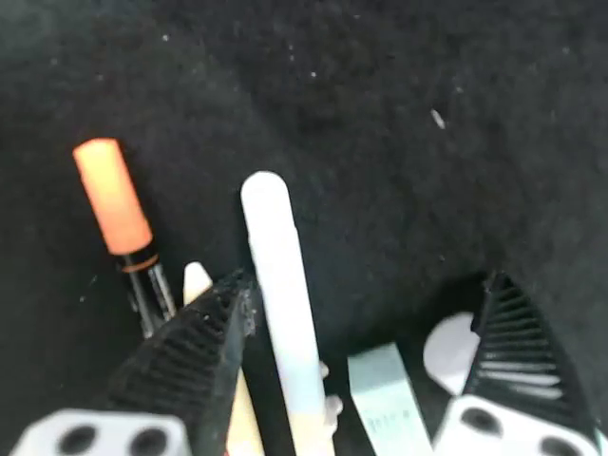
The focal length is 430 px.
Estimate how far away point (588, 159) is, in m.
0.109
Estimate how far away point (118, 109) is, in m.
0.103
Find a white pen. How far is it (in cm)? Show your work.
Pixel: (280, 314)
Edges: (266, 319), (311, 310)
Apparent span = √((311 − 266)² + (319 − 310)²) = 46 px
Physical span ≈ 1.2 cm
Distance from the camera = focal length × physical span ÷ apparent span = 430 × 1.2 ÷ 46 = 11.2 cm
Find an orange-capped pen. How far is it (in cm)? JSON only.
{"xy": [115, 195], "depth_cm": 10.4}
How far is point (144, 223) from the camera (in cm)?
11.0
